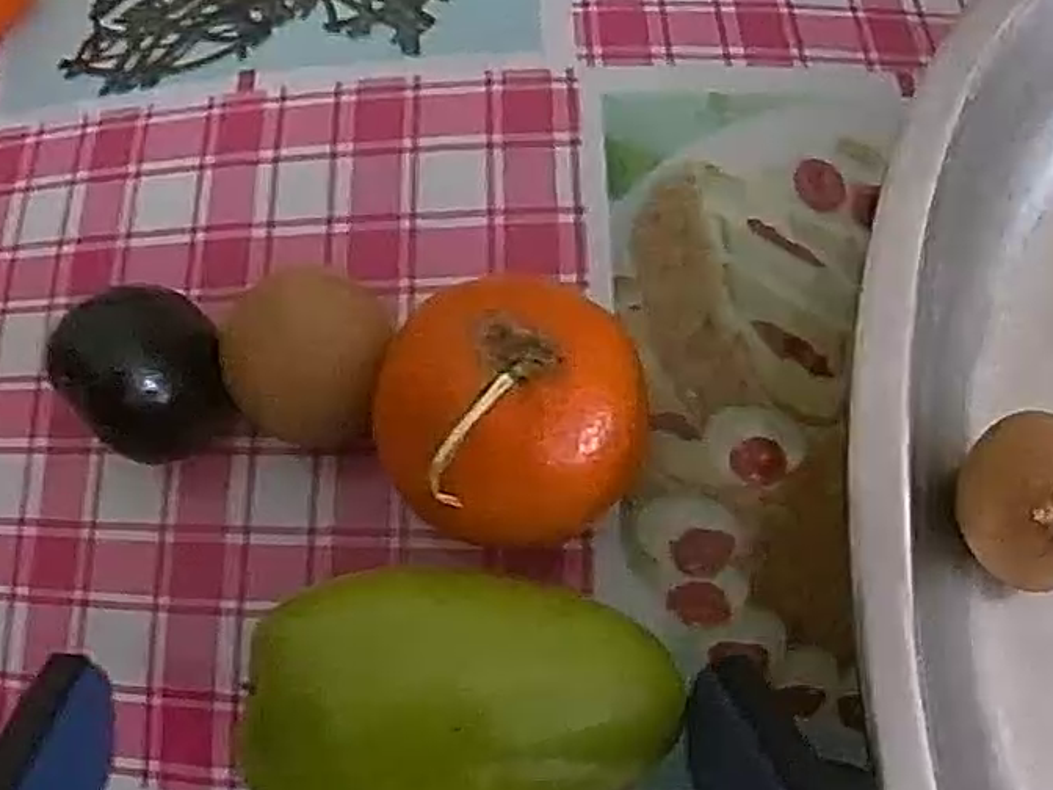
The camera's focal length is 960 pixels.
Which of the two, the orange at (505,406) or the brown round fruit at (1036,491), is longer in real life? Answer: the orange
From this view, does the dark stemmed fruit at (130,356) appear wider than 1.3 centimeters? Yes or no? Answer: yes
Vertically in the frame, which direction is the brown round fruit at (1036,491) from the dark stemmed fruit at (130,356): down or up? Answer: down
